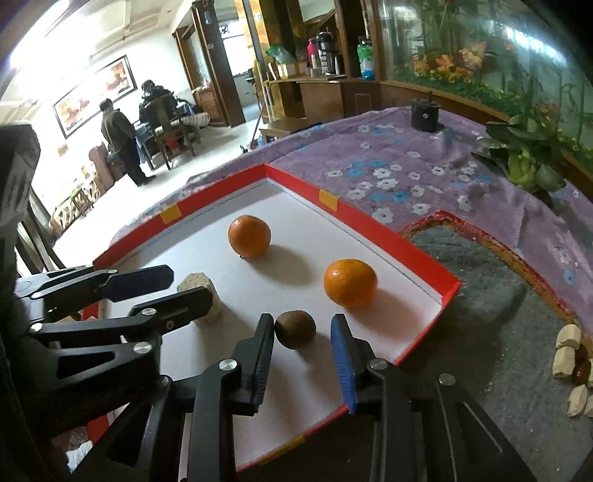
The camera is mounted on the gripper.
Question: Would the brown kiwi at (295,329) be farther from the viewpoint than pixel (226,129)? Return a boolean.
Answer: false

Question: Camera-to-pixel (259,202) range in cm? Number only.
Answer: 25.0

Question: Work out which of pixel (438,122) and pixel (185,302) is closer to the camera.
Answer: pixel (185,302)

Question: For pixel (159,233) and pixel (179,344), how much farther from the camera is the first in cm? Number only.
Answer: 9.6

